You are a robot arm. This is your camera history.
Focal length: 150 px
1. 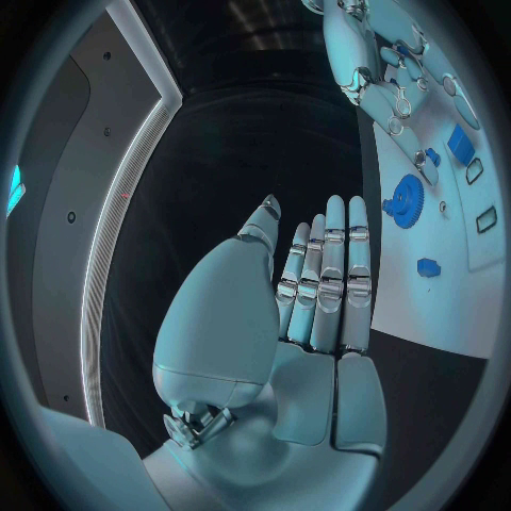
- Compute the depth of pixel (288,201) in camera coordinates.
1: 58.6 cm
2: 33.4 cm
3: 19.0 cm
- 1: 58.6 cm
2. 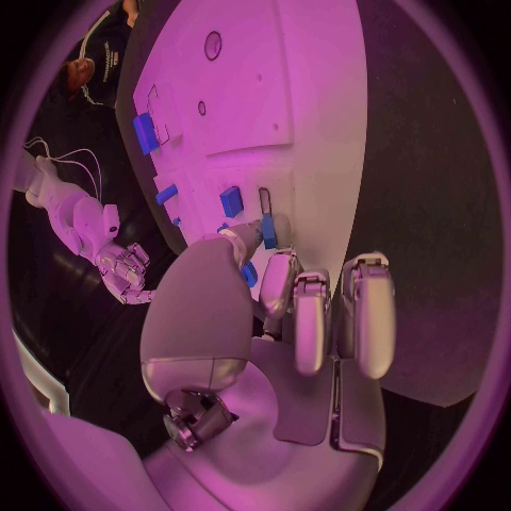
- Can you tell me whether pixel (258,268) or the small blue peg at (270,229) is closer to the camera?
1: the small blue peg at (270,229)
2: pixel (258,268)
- 1: the small blue peg at (270,229)
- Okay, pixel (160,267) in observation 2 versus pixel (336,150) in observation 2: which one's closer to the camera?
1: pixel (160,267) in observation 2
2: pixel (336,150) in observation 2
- 2: pixel (336,150) in observation 2
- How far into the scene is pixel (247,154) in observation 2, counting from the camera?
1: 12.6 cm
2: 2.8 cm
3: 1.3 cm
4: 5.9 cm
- 1: 12.6 cm
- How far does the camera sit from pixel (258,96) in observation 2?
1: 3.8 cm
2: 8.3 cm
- 2: 8.3 cm
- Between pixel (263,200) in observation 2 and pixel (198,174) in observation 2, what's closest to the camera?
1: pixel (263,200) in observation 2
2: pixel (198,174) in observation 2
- 1: pixel (263,200) in observation 2
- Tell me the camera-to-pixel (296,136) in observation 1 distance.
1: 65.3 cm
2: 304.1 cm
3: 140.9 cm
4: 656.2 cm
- 1: 65.3 cm
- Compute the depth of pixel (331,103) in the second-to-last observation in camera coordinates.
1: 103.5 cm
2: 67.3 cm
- 2: 67.3 cm
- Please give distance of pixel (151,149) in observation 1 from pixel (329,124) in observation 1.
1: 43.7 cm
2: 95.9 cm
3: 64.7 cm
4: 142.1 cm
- 4: 142.1 cm
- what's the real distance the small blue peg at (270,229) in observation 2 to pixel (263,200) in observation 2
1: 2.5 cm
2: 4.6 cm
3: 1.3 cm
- 1: 2.5 cm
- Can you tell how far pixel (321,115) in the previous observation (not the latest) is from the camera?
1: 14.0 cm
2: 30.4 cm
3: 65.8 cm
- 3: 65.8 cm
